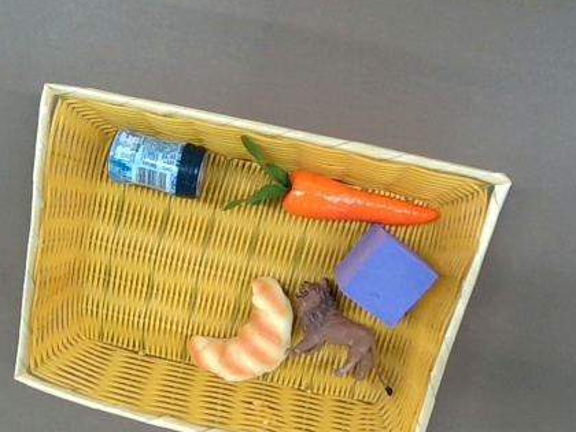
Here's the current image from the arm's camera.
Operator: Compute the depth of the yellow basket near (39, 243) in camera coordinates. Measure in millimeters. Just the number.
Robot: 464
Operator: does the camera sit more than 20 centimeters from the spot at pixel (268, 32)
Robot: Yep.
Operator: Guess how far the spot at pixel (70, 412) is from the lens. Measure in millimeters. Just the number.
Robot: 560
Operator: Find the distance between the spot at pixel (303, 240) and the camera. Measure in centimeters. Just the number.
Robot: 51.4
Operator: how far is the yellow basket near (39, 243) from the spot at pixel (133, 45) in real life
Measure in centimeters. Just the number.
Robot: 19.9
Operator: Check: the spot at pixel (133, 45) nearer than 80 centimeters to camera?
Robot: Yep.
